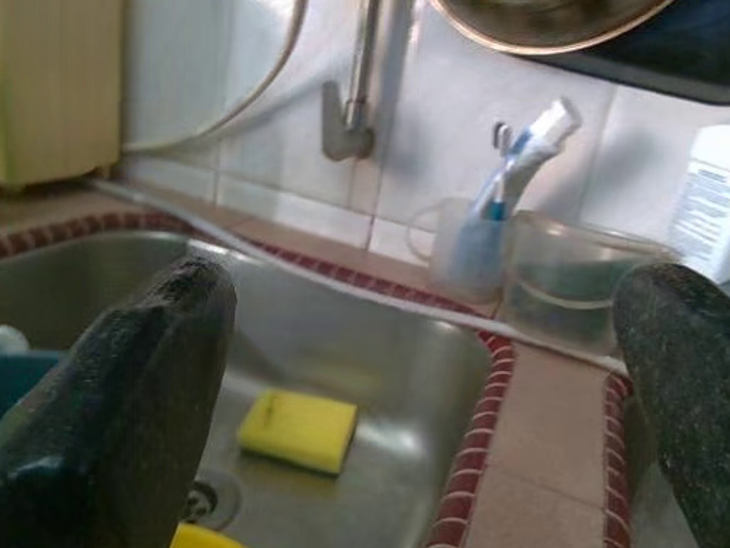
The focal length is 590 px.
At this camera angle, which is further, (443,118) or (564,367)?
(443,118)

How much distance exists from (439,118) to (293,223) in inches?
7.69

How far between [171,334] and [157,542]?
1.00 inches

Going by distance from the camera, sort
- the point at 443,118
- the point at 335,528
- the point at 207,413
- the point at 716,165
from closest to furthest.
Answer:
1. the point at 207,413
2. the point at 716,165
3. the point at 335,528
4. the point at 443,118

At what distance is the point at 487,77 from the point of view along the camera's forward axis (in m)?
0.518

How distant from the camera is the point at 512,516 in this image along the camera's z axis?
286mm

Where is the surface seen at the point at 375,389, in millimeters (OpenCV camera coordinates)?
(10, 106, 541)

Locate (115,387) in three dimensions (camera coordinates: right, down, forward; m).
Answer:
(-0.027, 0.012, 0.063)

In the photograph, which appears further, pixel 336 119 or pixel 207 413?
pixel 336 119

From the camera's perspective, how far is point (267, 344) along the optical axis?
575mm

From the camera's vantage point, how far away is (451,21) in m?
0.509

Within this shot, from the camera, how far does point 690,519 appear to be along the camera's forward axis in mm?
78

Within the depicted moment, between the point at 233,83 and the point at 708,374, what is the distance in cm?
60.8

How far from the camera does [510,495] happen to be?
300 millimetres

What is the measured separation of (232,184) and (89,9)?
218 mm

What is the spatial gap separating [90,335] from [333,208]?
0.544 meters

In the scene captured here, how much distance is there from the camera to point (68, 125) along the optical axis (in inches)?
22.83

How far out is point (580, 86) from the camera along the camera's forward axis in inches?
19.39

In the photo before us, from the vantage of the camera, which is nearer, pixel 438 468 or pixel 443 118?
pixel 438 468

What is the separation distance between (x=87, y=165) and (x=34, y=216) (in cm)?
10.2

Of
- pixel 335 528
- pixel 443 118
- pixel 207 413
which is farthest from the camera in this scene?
pixel 443 118

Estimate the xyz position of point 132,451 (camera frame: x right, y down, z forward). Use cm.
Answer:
(-2.5, 1.9, 6.4)

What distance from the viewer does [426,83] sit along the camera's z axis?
53.9 cm
